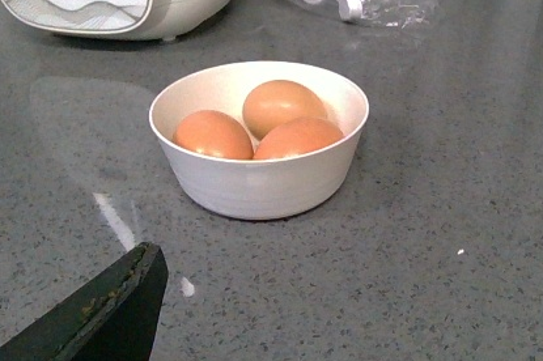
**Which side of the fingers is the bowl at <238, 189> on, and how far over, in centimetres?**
5.0 cm left.

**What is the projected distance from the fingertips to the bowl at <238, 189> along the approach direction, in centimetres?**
12.9 cm.

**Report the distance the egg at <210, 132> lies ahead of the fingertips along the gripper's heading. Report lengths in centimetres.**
15.8 cm.

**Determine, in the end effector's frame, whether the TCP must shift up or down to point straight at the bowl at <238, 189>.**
Down.

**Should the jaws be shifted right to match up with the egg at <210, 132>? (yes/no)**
No.

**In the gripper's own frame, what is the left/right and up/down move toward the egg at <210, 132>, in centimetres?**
6.8 cm left, then 6.0 cm down.

